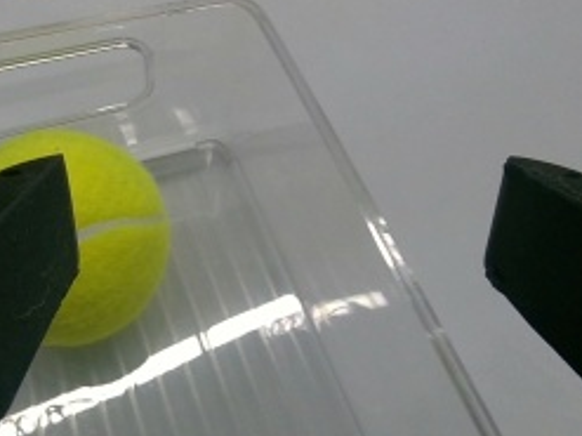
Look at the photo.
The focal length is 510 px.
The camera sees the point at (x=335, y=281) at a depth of 20.7 cm.
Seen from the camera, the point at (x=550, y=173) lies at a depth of 9.1 cm.
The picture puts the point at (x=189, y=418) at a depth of 17.1 cm.
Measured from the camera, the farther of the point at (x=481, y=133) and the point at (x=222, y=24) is the point at (x=481, y=133).
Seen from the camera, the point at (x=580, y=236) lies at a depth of 8.0 cm.
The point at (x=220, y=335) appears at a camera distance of 18.7 cm.
